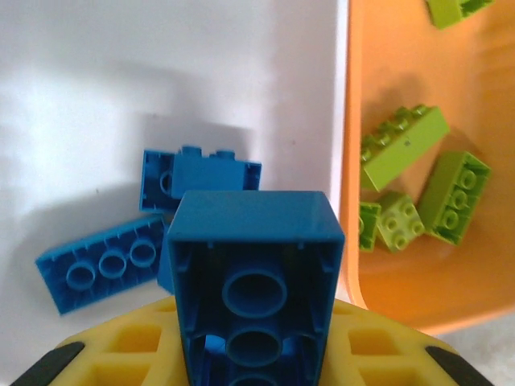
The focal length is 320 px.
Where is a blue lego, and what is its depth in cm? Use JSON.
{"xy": [88, 269], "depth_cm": 16.3}
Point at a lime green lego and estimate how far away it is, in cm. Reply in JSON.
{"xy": [401, 140], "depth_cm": 19.2}
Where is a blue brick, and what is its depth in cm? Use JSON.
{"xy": [163, 195], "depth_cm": 16.5}
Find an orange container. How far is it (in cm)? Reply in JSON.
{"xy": [437, 287], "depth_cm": 22.2}
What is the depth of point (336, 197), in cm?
14.9
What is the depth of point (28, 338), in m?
0.180
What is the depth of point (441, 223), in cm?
22.8
